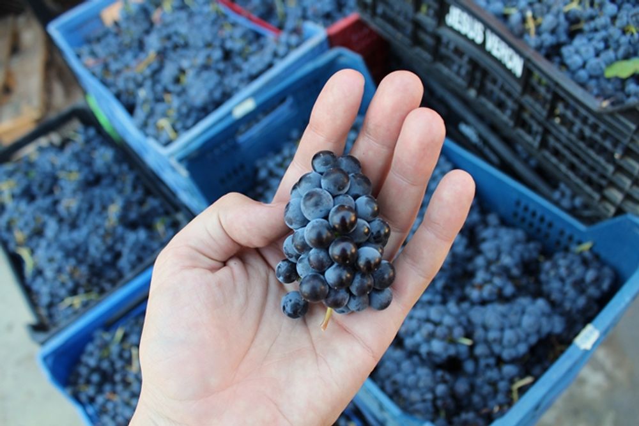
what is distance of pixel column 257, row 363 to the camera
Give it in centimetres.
81
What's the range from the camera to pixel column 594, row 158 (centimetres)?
94
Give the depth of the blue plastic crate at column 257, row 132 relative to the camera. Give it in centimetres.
114
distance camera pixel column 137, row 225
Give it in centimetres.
121
